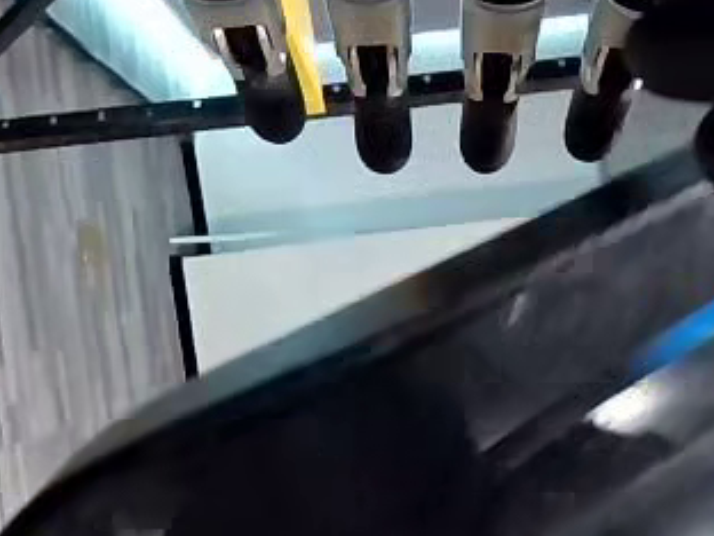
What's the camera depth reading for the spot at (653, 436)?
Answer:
13.4 cm
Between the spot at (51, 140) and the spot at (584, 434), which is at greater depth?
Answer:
The spot at (51, 140)
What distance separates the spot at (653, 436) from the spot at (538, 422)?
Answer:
2.8 cm
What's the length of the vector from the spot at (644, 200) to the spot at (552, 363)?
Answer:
3.4 cm
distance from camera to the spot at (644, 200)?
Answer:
11.5 cm
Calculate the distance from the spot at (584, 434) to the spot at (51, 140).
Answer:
91.9 cm
